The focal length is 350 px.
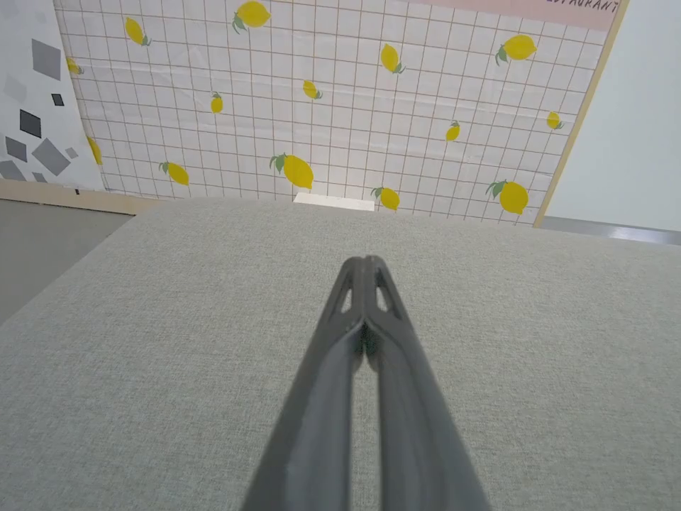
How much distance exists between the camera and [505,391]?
0.228 metres

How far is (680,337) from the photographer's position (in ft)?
0.911

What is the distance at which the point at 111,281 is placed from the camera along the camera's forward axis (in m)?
0.320

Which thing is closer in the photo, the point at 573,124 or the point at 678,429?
the point at 678,429

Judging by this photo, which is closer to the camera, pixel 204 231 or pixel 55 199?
pixel 204 231

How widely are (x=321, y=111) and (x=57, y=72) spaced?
2.246ft

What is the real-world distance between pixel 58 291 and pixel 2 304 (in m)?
0.710

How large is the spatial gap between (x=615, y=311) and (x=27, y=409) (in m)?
0.451

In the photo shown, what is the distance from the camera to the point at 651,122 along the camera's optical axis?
3.113 feet

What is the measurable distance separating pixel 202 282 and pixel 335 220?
173 mm

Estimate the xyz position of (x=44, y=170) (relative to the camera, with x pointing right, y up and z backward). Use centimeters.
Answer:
(-89.3, 25.6, -103.3)

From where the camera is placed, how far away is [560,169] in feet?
2.883

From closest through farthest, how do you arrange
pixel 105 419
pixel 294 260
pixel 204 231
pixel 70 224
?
pixel 105 419, pixel 294 260, pixel 204 231, pixel 70 224

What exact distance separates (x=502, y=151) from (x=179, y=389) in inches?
35.46

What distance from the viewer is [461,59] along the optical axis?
76.9 centimetres

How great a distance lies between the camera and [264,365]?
24.1 centimetres

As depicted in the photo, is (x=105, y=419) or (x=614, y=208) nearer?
(x=105, y=419)

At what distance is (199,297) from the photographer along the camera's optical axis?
0.983ft

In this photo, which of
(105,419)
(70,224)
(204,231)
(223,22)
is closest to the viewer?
(105,419)

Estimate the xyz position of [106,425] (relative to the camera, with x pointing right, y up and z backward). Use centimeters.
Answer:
(-13.8, -10.0, -20.6)

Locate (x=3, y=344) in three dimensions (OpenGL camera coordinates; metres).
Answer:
(-0.250, -0.066, -0.255)

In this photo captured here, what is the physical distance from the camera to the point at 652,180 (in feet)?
3.426

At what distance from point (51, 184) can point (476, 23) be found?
1.266 metres
